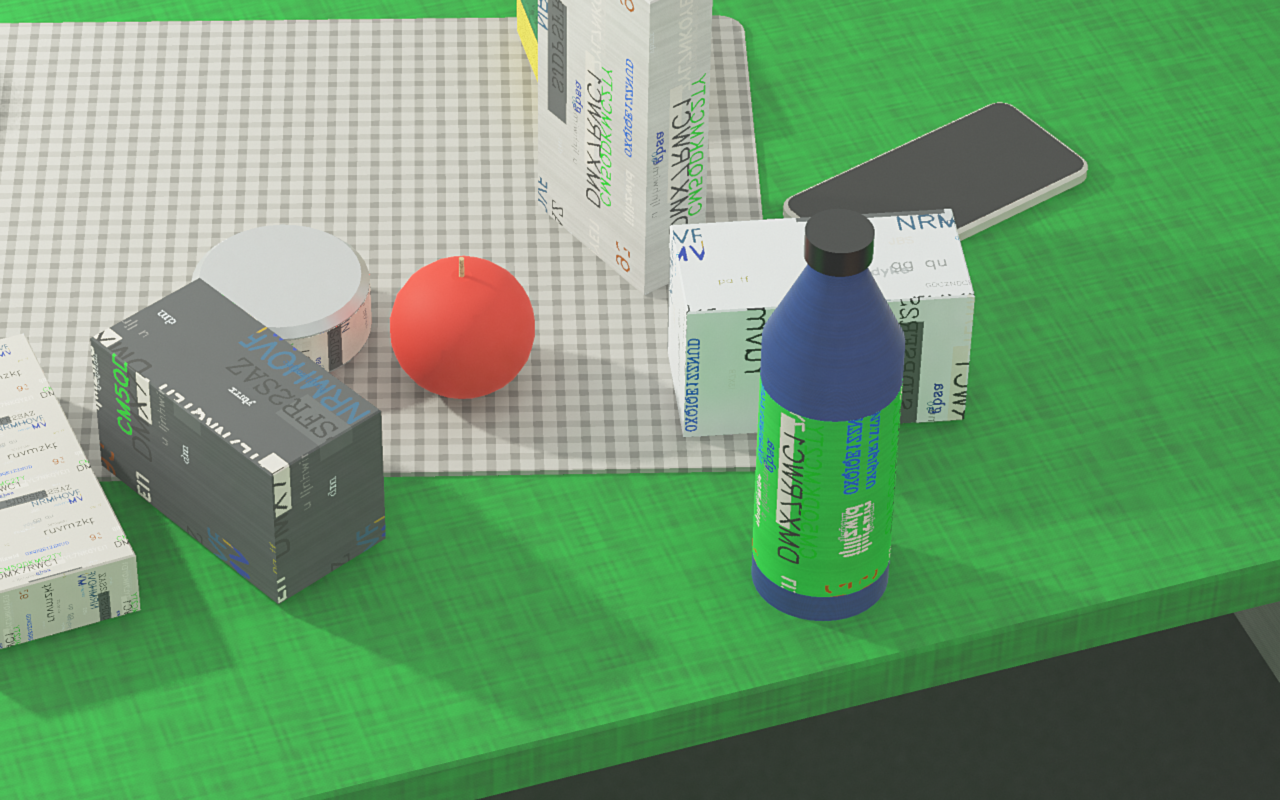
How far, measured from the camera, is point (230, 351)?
6.362ft

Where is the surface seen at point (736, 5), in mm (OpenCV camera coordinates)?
(51, -209, 2284)

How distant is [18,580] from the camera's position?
74.35 inches

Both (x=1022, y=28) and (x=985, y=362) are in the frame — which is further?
(x=1022, y=28)

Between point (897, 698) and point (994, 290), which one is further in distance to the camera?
point (897, 698)

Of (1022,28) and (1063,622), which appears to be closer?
(1063,622)

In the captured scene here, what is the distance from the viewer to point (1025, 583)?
195.1 centimetres

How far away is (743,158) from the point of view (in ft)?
7.151

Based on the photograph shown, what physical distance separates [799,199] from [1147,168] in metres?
0.182

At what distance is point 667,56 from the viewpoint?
2009mm

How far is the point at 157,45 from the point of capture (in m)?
2.244

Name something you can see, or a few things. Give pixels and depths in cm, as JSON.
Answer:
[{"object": "bottle", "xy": [828, 430], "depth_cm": 185.5}, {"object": "phone", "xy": [956, 173], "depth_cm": 216.4}]

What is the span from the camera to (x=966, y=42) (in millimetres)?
2262

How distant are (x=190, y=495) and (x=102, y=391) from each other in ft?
0.215

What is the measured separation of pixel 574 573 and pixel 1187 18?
538mm

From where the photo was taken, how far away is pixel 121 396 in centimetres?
194.9

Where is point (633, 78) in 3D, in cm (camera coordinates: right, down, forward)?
(-0.3, -15.1, 202.0)

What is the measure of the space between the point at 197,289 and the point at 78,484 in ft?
0.354
